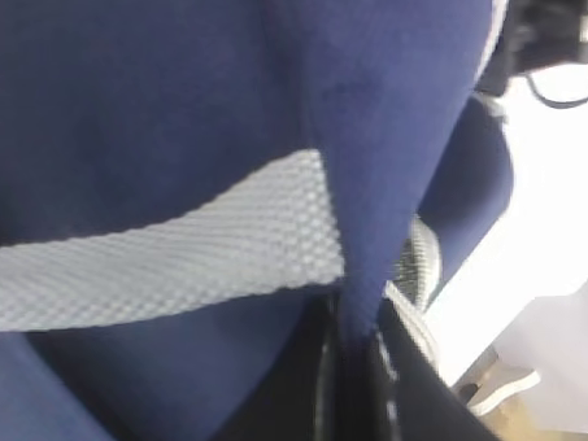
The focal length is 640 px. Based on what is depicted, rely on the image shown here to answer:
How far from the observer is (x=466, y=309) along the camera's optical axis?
0.442 meters

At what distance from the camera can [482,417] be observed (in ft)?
4.742

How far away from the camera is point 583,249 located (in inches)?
20.67

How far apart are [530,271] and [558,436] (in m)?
1.216

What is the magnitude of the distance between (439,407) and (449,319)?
36.5 centimetres

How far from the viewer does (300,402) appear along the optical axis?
83mm

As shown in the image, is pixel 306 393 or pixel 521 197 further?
pixel 521 197

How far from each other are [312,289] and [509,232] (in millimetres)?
403

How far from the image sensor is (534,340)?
4.173 feet

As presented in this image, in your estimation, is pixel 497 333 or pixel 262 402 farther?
pixel 497 333

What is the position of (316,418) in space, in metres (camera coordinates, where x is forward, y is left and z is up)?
(0.080, -0.003, -0.024)

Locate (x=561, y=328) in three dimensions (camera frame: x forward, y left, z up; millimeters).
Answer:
(1169, -493, -200)

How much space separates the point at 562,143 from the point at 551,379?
919 mm

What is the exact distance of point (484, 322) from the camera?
0.450 meters

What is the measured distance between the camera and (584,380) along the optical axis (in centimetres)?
120.5

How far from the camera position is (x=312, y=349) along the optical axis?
0.316 feet

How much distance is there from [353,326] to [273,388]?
2.4 centimetres

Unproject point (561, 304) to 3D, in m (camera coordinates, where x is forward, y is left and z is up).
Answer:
(1.118, -0.473, -0.148)

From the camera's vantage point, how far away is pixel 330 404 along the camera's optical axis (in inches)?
3.48

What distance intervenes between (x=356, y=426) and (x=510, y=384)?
140.5 centimetres

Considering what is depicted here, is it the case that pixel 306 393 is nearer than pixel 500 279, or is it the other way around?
pixel 306 393
